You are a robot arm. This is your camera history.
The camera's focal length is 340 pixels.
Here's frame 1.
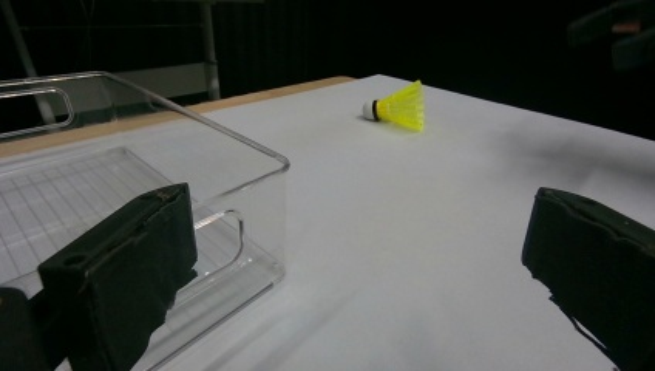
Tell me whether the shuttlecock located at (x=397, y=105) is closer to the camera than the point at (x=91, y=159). no
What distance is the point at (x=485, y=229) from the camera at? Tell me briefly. Around 26.7 centimetres.
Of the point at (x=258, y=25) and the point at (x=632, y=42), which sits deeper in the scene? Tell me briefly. The point at (x=258, y=25) is deeper.
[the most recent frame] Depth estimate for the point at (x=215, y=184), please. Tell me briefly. It's 23.4 centimetres away.
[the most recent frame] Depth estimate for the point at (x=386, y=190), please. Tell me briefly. The camera is 30.8 centimetres from the point at (x=386, y=190).
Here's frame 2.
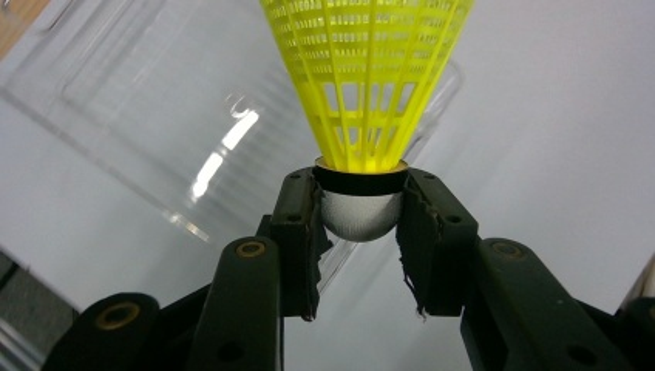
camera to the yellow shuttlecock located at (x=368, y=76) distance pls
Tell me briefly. The depth is 7.7 centimetres.
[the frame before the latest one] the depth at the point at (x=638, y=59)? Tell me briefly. Close to 27.8 centimetres.
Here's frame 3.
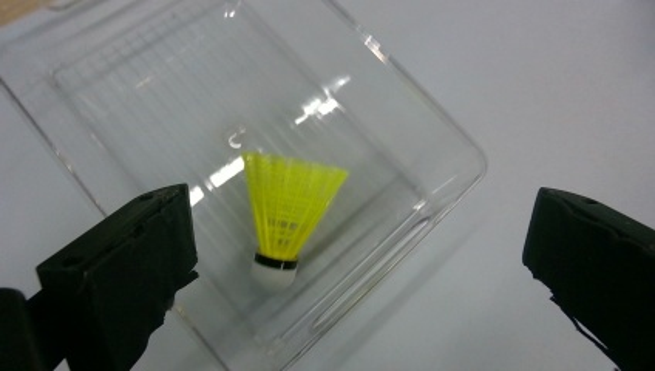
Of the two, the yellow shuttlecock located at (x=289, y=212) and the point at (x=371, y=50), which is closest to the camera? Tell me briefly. The yellow shuttlecock located at (x=289, y=212) sits closer.
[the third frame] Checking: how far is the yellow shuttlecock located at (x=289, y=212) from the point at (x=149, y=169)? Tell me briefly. Around 10.5 centimetres, point to point.
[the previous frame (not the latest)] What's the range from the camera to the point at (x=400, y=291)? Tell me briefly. It's roughly 25.1 centimetres from the lens.
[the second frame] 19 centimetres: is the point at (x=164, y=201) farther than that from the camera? yes
